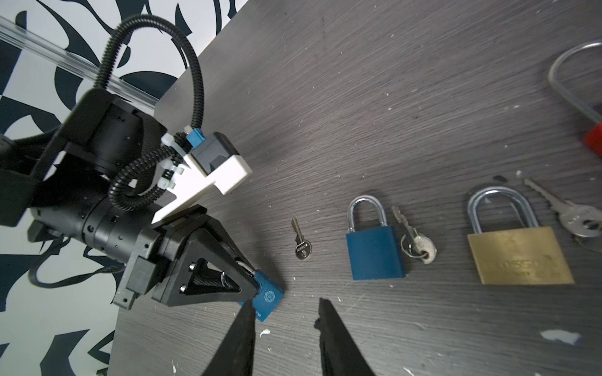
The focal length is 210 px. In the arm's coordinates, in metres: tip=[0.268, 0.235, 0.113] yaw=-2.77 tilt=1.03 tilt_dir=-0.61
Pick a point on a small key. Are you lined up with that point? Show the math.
Small key: pixel (304, 246)
Going straight down, the gripper lands at: (285, 310)
Offset right in the image ≈ -0.065 m (as if seen from straight overhead; perspective puts the point's pixel right of the landing spot)
Offset up in the image ≈ 0.035 m
Image right, in the arm's axes = (cos(yaw), sin(yaw)) = (cos(-2.77), sin(-2.77)) = (-0.932, -0.363)
Image up, in the arm's axes = (-sin(yaw), cos(yaw)) = (0.363, -0.932)
Move = offset right * image right + offset up * image up = -0.065 * (-0.932, -0.363) + 0.035 * (0.363, -0.932) = (0.073, -0.009) m
New position = tip + move = (0.268, 0.235) + (0.073, -0.009) = (0.341, 0.226) m
Distance to move = sqrt(0.073^2 + (-0.009)^2) = 0.074 m
Lined up (within 0.02 m)? 0.074 >= 0.02, so no
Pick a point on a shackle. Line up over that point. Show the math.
Shackle: pixel (509, 192)
Going straight down, the gripper lands at: (285, 310)
Offset right in the image ≈ 0.090 m
Offset up in the image ≈ 0.056 m
Image right, in the arm's axes = (cos(yaw), sin(yaw)) = (cos(-2.77), sin(-2.77)) = (-0.932, -0.363)
Image up, in the arm's axes = (-sin(yaw), cos(yaw)) = (0.363, -0.932)
Move = offset right * image right + offset up * image up = 0.090 * (-0.932, -0.363) + 0.056 * (0.363, -0.932) = (-0.064, -0.085) m
New position = tip + move = (0.268, 0.235) + (-0.064, -0.085) = (0.204, 0.150) m
Distance to move = sqrt((-0.064)^2 + (-0.085)^2) = 0.106 m
Lined up before moving (within 0.02 m)? 0.106 >= 0.02, so no
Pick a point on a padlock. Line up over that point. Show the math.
Padlock: pixel (519, 256)
Going straight down, the gripper lands at: (285, 310)
Offset right in the image ≈ 0.086 m
Offset up in the image ≈ 0.021 m
Image right, in the arm's axes = (cos(yaw), sin(yaw)) = (cos(-2.77), sin(-2.77)) = (-0.932, -0.363)
Image up, in the arm's axes = (-sin(yaw), cos(yaw)) = (0.363, -0.932)
Move = offset right * image right + offset up * image up = 0.086 * (-0.932, -0.363) + 0.021 * (0.363, -0.932) = (-0.073, -0.051) m
New position = tip + move = (0.268, 0.235) + (-0.073, -0.051) = (0.195, 0.184) m
Distance to move = sqrt((-0.073)^2 + (-0.051)^2) = 0.089 m
Lined up before moving (within 0.02 m)? 0.089 >= 0.02, so no
